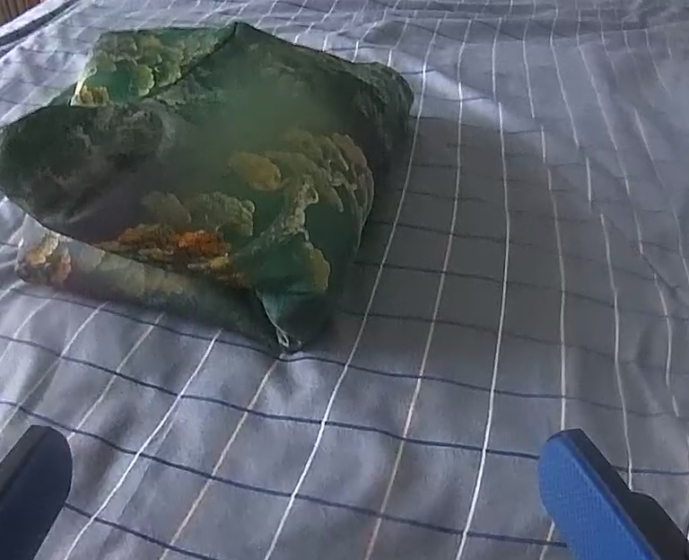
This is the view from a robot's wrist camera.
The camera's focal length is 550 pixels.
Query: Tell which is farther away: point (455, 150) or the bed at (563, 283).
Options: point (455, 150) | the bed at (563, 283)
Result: point (455, 150)
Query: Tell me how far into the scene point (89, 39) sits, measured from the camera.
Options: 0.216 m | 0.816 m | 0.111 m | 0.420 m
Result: 0.816 m
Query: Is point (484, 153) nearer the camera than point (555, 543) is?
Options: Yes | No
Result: No
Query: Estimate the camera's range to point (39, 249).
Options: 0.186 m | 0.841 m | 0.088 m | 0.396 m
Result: 0.396 m
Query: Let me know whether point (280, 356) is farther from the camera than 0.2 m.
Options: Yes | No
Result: Yes
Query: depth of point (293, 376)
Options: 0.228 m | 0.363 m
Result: 0.363 m
